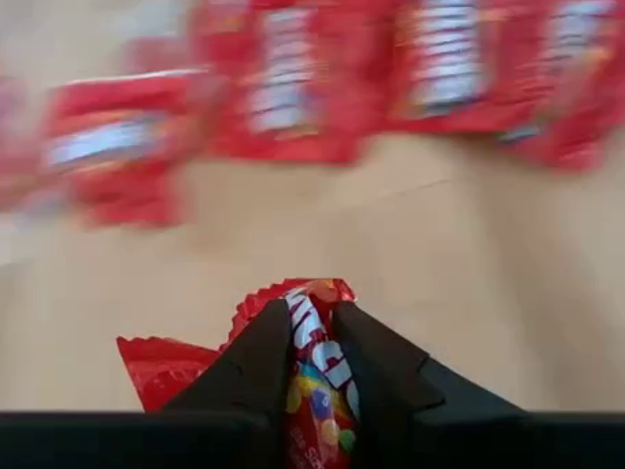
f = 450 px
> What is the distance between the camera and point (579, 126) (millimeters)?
Approx. 158 mm
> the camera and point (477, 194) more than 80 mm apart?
Yep
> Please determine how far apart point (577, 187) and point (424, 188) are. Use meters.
Approx. 0.051 m
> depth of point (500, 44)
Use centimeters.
Approx. 16.7 cm
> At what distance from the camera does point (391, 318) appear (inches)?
Approx. 6.0 in
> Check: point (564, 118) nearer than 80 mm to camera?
Nope
